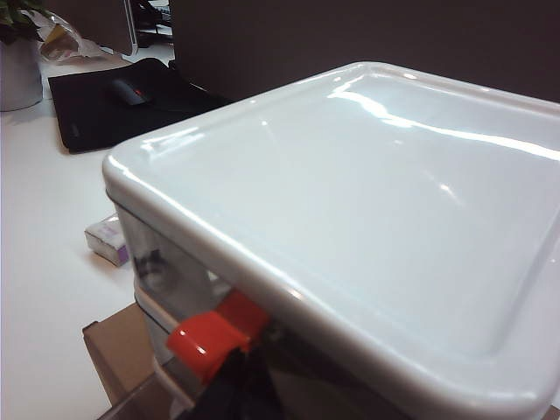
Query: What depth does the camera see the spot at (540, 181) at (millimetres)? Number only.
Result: 128
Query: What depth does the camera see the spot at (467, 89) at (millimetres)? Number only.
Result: 191
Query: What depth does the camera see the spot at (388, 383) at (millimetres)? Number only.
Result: 74
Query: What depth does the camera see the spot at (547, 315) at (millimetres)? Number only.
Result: 83
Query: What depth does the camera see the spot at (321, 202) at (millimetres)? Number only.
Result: 113
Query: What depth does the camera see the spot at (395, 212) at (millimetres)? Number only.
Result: 111
